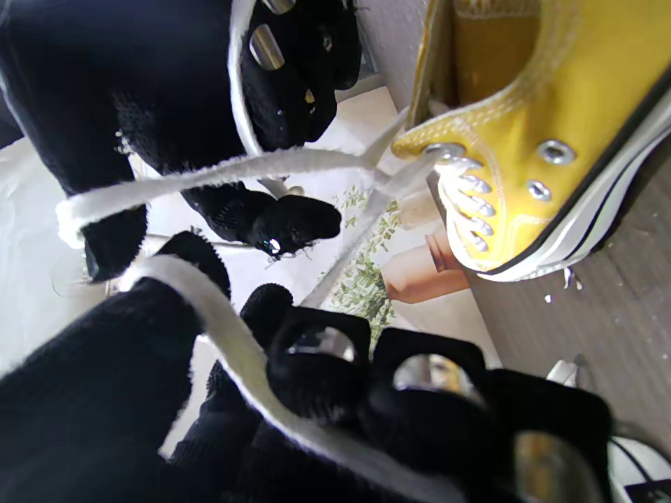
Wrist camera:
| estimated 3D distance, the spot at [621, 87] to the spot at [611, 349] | 15.8 cm |
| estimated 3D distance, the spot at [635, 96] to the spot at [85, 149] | 13.8 cm |
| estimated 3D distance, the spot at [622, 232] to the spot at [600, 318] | 5.6 cm |
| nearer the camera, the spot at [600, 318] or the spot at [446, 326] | the spot at [600, 318] |
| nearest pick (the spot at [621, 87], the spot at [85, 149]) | the spot at [621, 87] |
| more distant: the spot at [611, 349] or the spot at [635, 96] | the spot at [611, 349] |
